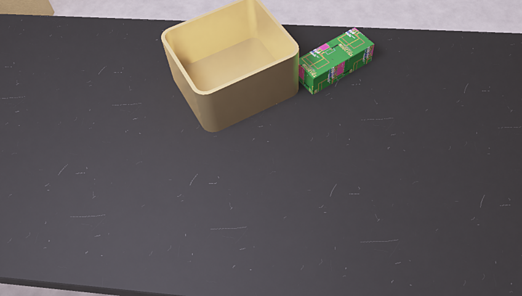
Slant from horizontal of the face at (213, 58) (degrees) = 0°
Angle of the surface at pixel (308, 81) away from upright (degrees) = 0°
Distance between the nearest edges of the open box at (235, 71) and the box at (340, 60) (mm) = 5mm
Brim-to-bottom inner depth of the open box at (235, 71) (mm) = 95mm
